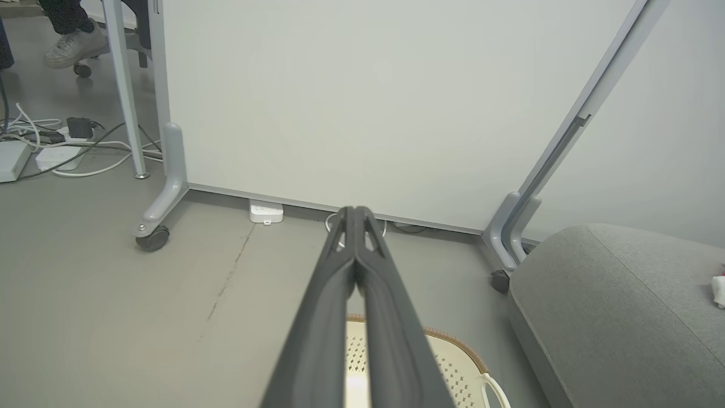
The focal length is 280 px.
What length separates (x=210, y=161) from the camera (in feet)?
2.386

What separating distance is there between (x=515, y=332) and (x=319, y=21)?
0.827 m

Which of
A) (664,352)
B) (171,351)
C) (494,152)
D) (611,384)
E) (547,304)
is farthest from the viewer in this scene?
(494,152)

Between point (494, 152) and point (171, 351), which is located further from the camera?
point (494, 152)

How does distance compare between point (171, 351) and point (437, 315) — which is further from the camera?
point (437, 315)

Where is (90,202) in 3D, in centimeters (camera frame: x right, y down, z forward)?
(-73.9, 2.2, 71.7)

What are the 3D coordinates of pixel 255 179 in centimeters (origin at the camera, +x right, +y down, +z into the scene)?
(-30.0, -4.0, 76.5)

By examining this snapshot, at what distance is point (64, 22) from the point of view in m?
1.254

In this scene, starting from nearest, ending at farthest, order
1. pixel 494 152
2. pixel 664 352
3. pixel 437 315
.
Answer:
pixel 664 352, pixel 437 315, pixel 494 152

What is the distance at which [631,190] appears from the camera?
2.797 ft

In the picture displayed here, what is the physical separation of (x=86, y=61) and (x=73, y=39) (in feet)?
1.275

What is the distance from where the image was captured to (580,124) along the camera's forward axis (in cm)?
72.6

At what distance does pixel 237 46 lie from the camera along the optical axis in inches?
23.00

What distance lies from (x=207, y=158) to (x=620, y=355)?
92.9 centimetres

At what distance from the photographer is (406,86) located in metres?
0.650

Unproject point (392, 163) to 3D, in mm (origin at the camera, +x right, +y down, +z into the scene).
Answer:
(80, -85, 759)

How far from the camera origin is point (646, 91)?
0.677 meters

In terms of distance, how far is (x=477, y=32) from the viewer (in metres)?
0.595

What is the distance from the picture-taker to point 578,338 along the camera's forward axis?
468 mm

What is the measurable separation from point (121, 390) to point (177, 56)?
0.641 meters

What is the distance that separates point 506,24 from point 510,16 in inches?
0.65

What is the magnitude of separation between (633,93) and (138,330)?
4.072 feet
